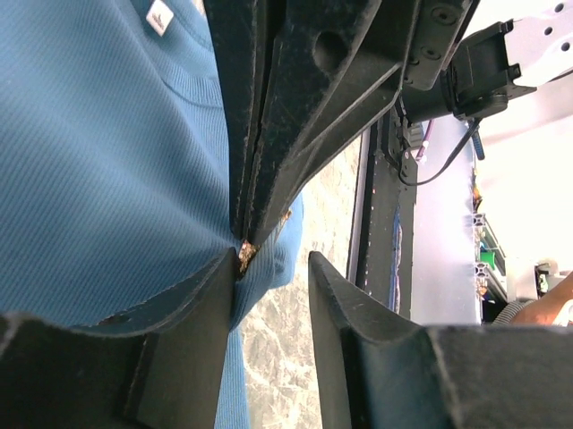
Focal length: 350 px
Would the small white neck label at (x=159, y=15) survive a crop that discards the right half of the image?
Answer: yes
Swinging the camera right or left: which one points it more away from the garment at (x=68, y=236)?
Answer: right
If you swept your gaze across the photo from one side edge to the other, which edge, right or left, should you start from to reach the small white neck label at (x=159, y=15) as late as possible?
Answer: right
